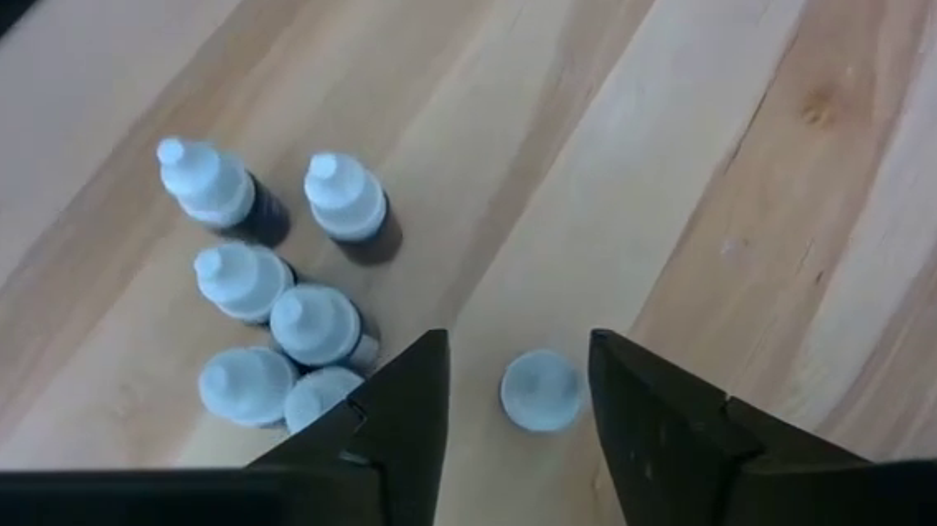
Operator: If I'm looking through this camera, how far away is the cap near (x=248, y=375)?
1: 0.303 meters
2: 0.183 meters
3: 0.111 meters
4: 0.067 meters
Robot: 3: 0.111 meters
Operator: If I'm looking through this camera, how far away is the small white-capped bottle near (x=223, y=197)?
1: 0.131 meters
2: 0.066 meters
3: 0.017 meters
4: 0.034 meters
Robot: 1: 0.131 meters
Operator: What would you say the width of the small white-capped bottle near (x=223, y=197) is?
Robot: 0.018 meters
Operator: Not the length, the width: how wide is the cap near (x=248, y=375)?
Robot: 0.017 meters
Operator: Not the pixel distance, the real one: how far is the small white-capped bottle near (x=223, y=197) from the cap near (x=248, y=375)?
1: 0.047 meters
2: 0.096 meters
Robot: 1: 0.047 meters
